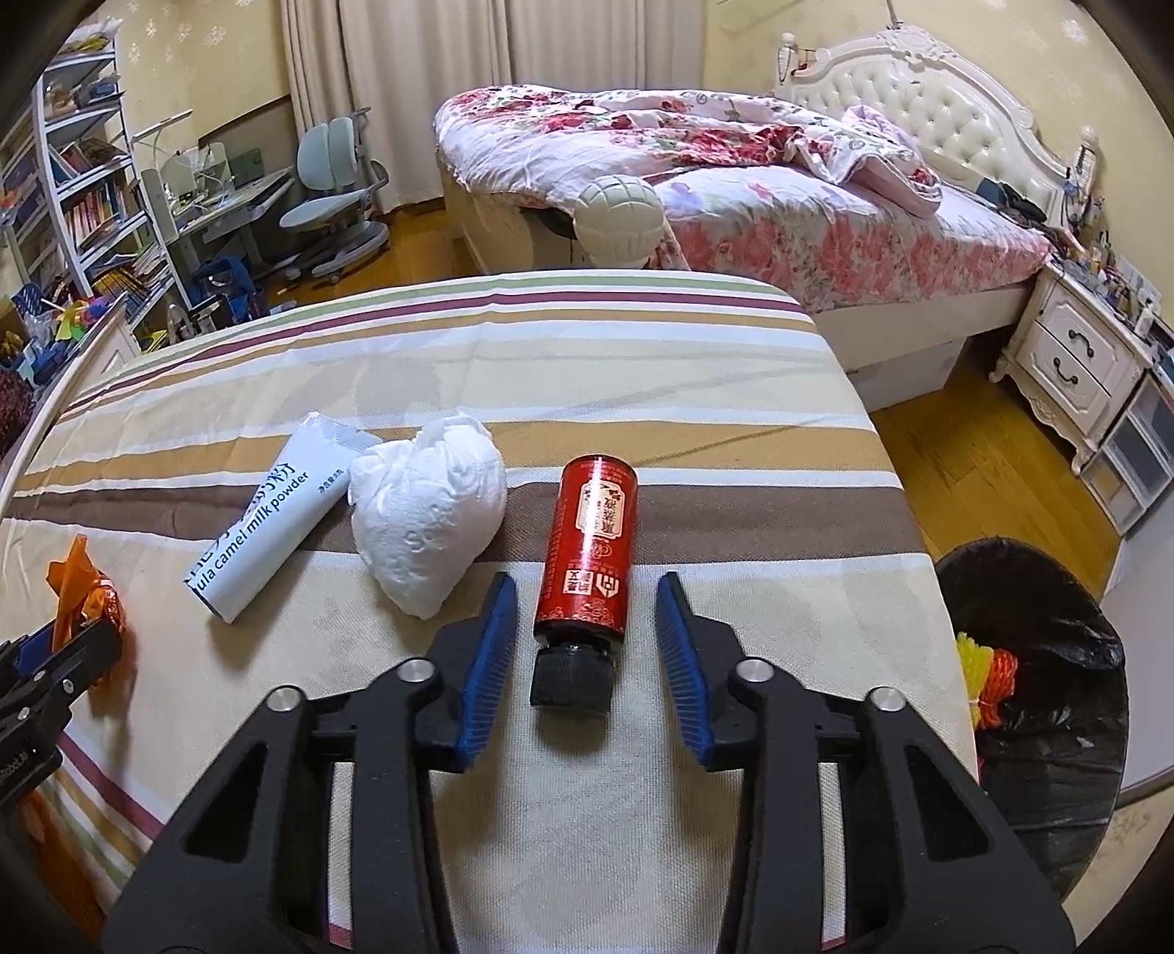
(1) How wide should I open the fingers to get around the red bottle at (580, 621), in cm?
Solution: Best guess: 2.2 centimeters.
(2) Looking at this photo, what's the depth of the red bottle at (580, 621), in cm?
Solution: 10.2 centimeters, roughly.
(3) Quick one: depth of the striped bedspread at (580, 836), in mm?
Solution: The camera is 85 millimeters from the striped bedspread at (580, 836).
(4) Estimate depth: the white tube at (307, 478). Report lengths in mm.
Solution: The camera is 138 millimeters from the white tube at (307, 478).
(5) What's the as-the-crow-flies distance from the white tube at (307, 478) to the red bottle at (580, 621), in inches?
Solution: About 4.3 inches.
